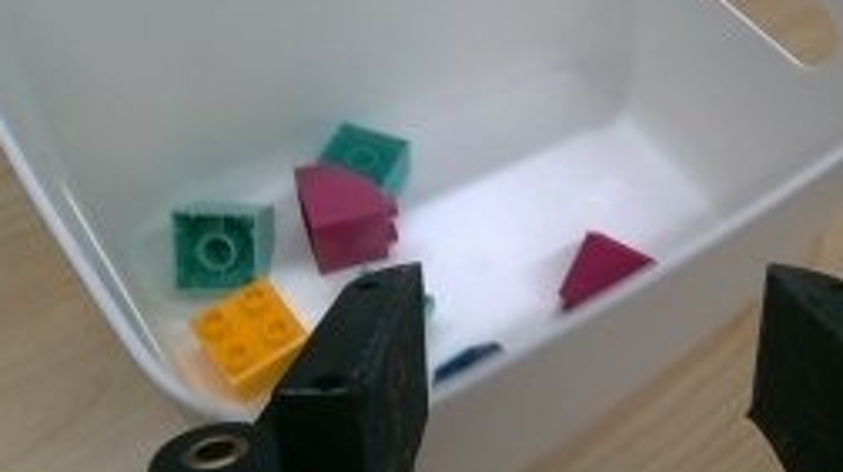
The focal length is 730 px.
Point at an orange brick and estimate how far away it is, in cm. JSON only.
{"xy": [245, 333], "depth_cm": 25.8}
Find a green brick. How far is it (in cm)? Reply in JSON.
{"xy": [222, 242], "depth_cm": 28.0}
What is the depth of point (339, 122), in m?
0.318
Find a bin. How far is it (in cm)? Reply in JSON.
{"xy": [232, 15], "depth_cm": 24.9}
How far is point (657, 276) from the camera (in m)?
0.147
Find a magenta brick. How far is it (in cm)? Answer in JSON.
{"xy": [342, 212], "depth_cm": 27.5}
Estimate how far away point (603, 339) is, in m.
0.165
